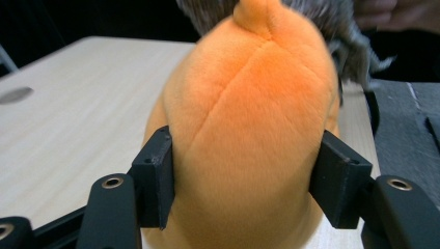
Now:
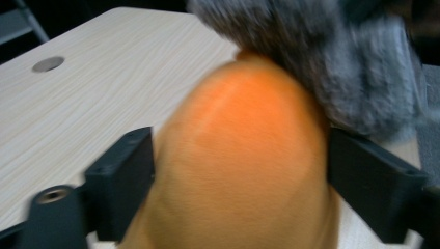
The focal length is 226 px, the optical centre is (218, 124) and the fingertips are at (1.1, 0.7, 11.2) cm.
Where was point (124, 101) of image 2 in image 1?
[96, 128]
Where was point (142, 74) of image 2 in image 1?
[115, 101]
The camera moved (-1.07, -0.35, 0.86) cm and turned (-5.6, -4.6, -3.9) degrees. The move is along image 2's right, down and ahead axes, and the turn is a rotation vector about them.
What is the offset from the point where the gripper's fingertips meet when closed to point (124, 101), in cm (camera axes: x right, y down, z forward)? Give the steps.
Match in image 1: (96, 128)
Lens distortion: small
Corrected for the turn = (96, 128) rotated by (5.6, 4.6, 3.9) degrees = (119, 99)
Parallax in x = 119 - 124 = -5 px, too small to triangulate
Depth: about 28.7 cm
Right of the camera: about -12.1 cm
Down from the camera: about -2.9 cm
Offset = (right, down, depth) - fingertips = (-12.1, -2.9, 28.7) - (1.1, 0.7, 11.2) = (-13.2, -3.6, 17.5) cm
Would closing now pinch that exact spot? no
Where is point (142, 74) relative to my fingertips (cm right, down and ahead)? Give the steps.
Match in image 1: (115, 101)
Lens distortion: small
Corrected for the turn = (115, 101) rotated by (5.6, 4.6, 3.9) degrees = (137, 73)
Parallax in x = 137 - 142 = -5 px, too small to triangulate
Depth: about 32.7 cm
Right of the camera = (x - centre x) * depth / focal length = (142 - 218) * 32.7 / 226 = -11.0 cm
Down from the camera = (y - centre y) * depth / focal length = (74 - 124) * 32.7 / 226 = -7.2 cm
Offset = (right, down, depth) - fingertips = (-11.0, -7.2, 32.7) - (1.1, 0.7, 11.2) = (-12.1, -7.9, 21.5) cm
Would closing now pinch that exact spot? no
